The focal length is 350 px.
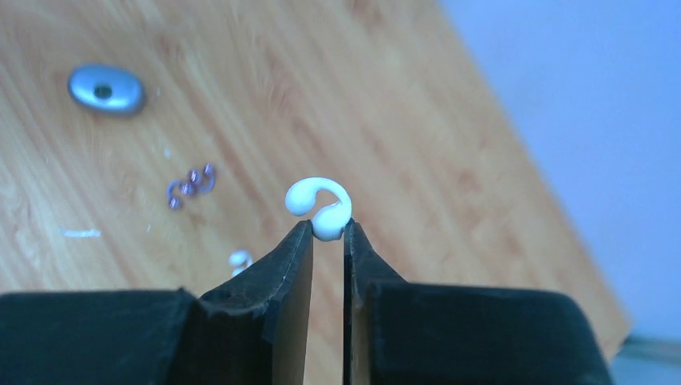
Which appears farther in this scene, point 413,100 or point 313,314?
point 413,100

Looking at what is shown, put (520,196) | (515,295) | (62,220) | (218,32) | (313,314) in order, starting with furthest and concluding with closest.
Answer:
(520,196) → (218,32) → (313,314) → (62,220) → (515,295)

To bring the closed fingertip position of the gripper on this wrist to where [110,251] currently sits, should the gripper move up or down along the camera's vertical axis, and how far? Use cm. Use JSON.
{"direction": "down", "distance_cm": 3.9}

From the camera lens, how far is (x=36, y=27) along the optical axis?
336mm

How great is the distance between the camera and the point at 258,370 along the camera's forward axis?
0.204 feet

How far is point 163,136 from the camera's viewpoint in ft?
1.178

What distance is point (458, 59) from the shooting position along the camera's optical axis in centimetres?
56.4

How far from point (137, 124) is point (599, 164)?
0.613 meters

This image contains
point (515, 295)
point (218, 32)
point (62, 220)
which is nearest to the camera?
point (515, 295)

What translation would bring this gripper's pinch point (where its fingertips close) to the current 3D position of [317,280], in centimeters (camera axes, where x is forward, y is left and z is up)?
(23.9, 1.6, -8.3)

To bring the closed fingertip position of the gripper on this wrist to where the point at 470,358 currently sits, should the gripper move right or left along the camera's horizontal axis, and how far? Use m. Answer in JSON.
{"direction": "right", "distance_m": 0.017}

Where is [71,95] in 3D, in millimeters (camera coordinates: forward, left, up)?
(318, 248, 89)

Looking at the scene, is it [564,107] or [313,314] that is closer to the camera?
[313,314]

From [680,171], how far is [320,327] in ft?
1.617

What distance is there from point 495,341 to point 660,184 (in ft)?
1.974

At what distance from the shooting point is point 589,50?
1.476 feet

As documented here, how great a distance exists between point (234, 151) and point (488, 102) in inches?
16.63

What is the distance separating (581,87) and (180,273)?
0.562 meters

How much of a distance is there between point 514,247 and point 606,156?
18.5 cm

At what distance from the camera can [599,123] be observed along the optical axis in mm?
480

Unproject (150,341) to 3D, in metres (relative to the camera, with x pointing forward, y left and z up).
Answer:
(0.032, 0.018, -0.014)

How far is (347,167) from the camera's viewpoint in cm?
43.6

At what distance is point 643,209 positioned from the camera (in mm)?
489

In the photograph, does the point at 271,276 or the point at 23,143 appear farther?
the point at 23,143

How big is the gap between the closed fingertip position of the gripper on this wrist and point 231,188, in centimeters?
25.0

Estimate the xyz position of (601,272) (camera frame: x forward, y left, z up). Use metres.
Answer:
(0.581, -0.451, -0.139)

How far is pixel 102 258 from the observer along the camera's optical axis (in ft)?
1.029
